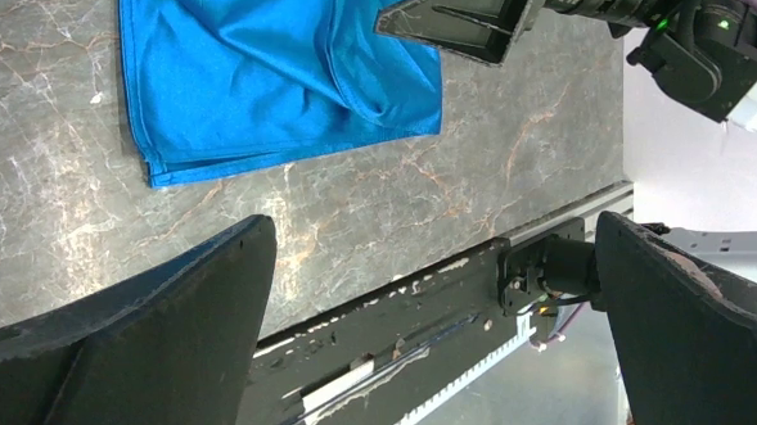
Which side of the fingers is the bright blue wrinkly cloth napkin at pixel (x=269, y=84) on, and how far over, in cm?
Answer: 10.5 cm left, approximately.
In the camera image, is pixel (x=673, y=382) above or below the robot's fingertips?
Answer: Pixel (x=673, y=382) appears below the robot's fingertips in the camera image.
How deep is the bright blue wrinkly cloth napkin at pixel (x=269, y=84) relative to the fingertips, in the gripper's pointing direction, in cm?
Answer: Close to 17.6 cm.
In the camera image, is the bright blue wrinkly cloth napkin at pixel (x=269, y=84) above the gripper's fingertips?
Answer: Yes.
